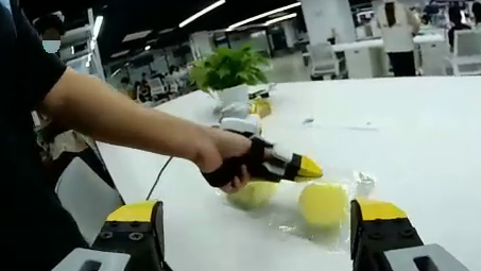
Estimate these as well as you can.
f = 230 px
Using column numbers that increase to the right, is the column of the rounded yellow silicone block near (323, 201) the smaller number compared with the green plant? no
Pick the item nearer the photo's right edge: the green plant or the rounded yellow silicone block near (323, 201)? the rounded yellow silicone block
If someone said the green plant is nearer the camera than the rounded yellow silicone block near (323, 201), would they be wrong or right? wrong
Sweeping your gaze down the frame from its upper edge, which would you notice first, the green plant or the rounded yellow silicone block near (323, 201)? the green plant
